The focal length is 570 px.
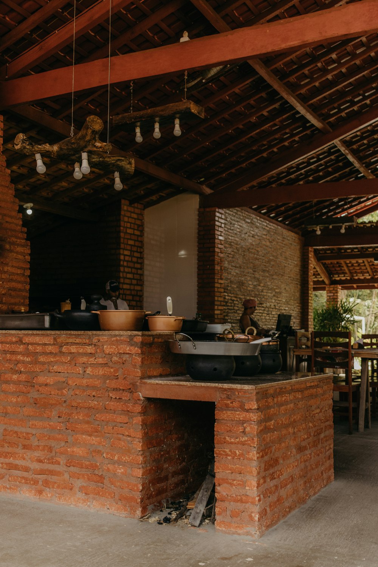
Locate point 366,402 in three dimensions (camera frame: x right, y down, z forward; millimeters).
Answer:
(2157, 1453, 6980)

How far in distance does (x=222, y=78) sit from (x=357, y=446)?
4.43 meters

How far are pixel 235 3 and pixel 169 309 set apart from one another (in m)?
3.67

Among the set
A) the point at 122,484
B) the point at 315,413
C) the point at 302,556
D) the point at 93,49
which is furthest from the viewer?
the point at 93,49

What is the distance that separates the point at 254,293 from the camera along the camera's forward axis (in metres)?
11.1

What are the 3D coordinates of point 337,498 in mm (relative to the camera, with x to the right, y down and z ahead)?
(997, 1441, 3850)

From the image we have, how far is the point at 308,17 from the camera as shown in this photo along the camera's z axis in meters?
4.30

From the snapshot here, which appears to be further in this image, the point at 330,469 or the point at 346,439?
the point at 346,439

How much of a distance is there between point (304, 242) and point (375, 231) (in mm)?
1749

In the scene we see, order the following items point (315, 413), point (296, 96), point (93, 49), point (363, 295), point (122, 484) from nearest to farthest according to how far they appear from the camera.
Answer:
1. point (122, 484)
2. point (315, 413)
3. point (93, 49)
4. point (296, 96)
5. point (363, 295)

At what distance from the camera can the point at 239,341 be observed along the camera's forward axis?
3.68m

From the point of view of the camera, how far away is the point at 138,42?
591 centimetres

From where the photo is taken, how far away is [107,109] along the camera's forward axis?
21.5 feet

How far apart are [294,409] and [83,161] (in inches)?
86.7

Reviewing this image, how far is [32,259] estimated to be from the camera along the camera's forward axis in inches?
370

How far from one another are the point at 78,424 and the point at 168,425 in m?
0.56

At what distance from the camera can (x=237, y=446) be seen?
3.10 metres

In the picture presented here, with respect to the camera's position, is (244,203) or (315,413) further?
(244,203)

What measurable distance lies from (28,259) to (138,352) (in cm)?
243

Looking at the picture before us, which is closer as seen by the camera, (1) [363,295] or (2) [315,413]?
(2) [315,413]

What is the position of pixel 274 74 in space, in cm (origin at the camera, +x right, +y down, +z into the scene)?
(110, -266, 730)

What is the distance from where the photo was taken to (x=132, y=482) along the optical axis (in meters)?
3.34

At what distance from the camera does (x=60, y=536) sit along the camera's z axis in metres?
3.04
